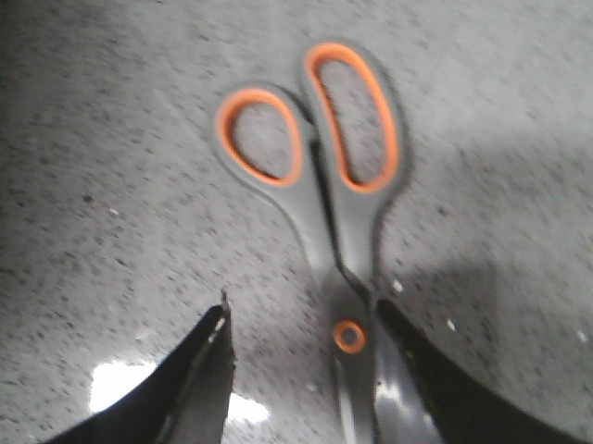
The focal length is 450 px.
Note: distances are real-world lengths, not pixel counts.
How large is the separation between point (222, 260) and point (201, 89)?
77mm

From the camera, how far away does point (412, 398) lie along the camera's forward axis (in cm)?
7.9

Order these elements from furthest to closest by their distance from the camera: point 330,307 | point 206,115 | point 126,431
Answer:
point 206,115 → point 330,307 → point 126,431

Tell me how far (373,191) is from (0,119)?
0.168 meters

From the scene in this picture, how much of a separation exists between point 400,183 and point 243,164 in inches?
2.54

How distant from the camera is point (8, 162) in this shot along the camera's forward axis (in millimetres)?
201

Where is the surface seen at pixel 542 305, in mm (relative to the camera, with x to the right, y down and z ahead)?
(95, 37, 179)

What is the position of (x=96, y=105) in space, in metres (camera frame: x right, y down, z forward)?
(-0.091, -0.048, 0.204)

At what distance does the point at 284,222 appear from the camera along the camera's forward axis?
19.0cm

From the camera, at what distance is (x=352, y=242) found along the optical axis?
178 millimetres

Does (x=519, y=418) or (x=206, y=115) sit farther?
(x=206, y=115)

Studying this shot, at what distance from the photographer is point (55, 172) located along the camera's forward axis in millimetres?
199

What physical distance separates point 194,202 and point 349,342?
0.086 m

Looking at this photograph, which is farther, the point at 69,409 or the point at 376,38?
the point at 376,38

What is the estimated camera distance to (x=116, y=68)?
0.207 metres

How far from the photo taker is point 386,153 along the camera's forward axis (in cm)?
19.1

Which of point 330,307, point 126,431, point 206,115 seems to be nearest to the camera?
point 126,431

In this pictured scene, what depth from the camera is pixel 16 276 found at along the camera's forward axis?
19.1 cm

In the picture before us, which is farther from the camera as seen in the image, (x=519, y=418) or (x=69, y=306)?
(x=69, y=306)

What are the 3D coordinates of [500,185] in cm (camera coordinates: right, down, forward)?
(8.3, -1.1, 18.9)

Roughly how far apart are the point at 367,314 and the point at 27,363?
0.452 ft

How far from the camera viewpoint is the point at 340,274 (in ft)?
0.578

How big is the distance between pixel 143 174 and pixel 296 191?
0.226 ft
